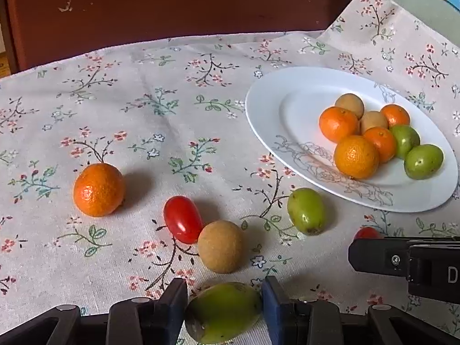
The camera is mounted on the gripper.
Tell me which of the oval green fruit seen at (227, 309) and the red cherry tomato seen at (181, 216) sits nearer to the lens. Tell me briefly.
It's the oval green fruit.
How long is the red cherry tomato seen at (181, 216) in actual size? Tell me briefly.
I make the red cherry tomato seen at (181, 216) about 3.0 centimetres.
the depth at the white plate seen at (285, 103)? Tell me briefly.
30.5 centimetres, roughly.
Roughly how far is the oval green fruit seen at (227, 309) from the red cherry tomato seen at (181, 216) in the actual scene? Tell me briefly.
Around 7.4 centimetres, point to point.
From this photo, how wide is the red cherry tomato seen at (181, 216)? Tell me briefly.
Something like 2.1 centimetres.
